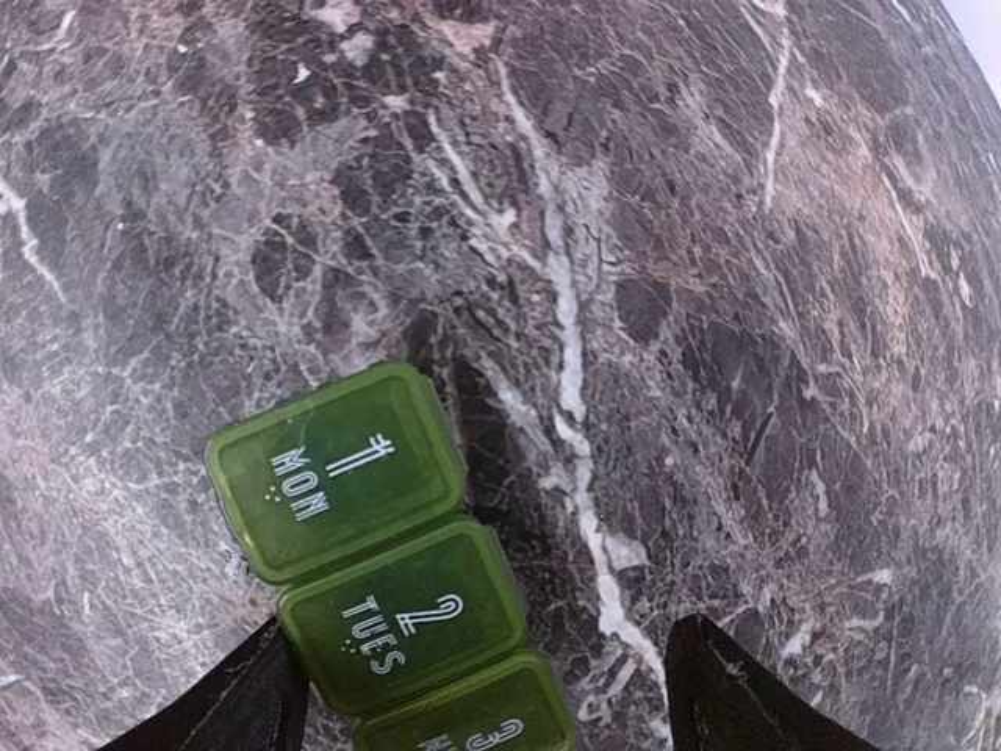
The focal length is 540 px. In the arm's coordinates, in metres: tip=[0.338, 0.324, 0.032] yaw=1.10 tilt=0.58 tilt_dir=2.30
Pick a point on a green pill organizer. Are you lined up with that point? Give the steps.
Green pill organizer: at (338, 484)
Going straight down, the gripper lands at: (487, 649)
Offset right in the image ~ -0.026 m
Offset up in the image ~ 0.034 m
Image right, in the arm's axes = (cos(yaw), sin(yaw)) = (cos(1.10), sin(1.10)) = (0.454, 0.891)
Image up, in the arm's axes = (-sin(yaw), cos(yaw)) = (-0.891, 0.454)
Move = offset right * image right + offset up * image up = -0.026 * (0.454, 0.891) + 0.034 * (-0.891, 0.454) = (-0.042, -0.008) m
New position = tip + move = (0.338, 0.324) + (-0.042, -0.008) = (0.296, 0.316) m
Distance to move = sqrt((-0.042)**2 + (-0.008)**2) = 0.043 m
Lined up (within 0.02 m)? 0.043 >= 0.02, so no
